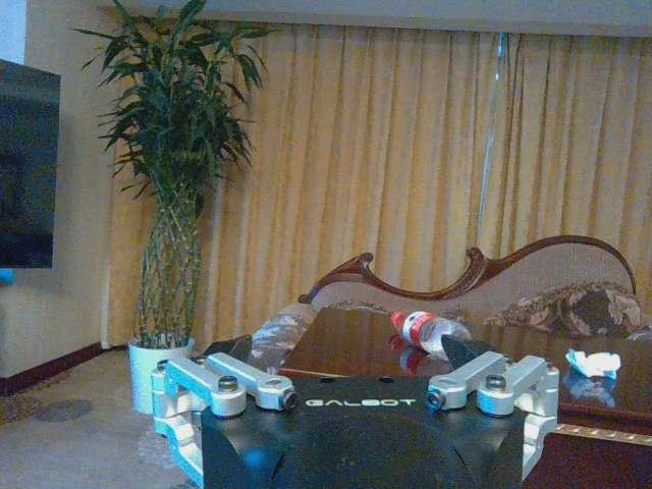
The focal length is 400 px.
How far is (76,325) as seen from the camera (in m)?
2.53

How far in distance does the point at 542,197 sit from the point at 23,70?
2895 millimetres

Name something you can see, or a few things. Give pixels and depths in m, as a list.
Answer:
- white paper ball (594,362): 0.605 m
- plastic bottle (428,328): 0.661 m

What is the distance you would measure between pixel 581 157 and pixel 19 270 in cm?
332.3

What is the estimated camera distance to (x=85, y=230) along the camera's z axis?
2533 mm

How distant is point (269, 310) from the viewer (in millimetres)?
2689

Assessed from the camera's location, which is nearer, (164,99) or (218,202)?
(164,99)

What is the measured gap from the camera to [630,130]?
246.9 cm

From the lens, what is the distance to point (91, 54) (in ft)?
8.02

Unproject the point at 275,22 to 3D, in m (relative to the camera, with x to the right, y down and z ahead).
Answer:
(-0.344, -1.482, 2.595)

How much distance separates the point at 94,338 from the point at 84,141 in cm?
130.6

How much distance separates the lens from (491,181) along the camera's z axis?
2525 millimetres

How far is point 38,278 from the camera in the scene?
221.3 cm

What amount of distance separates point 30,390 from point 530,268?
2.70 meters

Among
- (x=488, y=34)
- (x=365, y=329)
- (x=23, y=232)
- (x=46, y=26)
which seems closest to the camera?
(x=365, y=329)

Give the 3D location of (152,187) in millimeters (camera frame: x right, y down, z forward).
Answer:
(-1177, -415, 2669)

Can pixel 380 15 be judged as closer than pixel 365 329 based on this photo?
No

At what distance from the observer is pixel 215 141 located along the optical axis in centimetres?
203.0
